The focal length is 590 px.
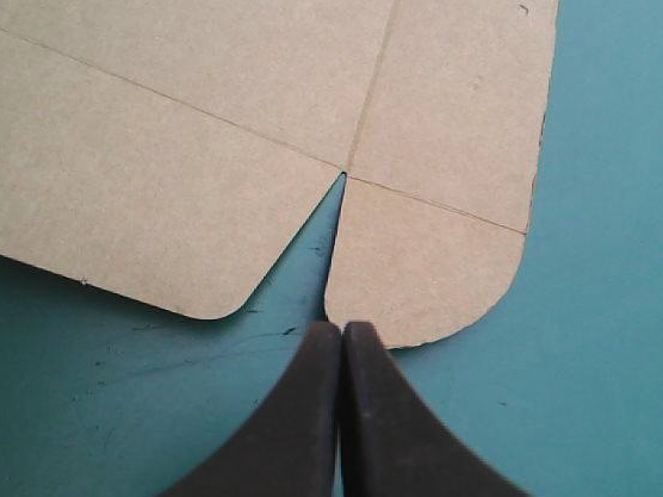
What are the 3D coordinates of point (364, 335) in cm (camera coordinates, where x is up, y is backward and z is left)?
(-1.6, -11.2, -0.6)

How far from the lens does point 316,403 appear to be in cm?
8.8

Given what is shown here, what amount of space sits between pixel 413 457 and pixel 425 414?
0.041 feet

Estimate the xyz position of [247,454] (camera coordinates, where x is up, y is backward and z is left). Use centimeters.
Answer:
(-2.5, -7.5, 1.0)

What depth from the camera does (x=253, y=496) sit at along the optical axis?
65 millimetres

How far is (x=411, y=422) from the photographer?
0.274 feet

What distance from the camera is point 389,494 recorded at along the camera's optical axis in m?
0.066

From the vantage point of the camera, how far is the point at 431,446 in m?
0.078

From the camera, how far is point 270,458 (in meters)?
0.074

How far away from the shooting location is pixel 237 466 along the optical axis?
7.2 centimetres

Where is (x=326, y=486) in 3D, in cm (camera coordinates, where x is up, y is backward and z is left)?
(-2.7, -6.9, 0.1)

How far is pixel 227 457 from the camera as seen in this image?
0.074 meters

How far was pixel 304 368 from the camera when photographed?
98 millimetres

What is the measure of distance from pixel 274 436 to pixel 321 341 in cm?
3.1
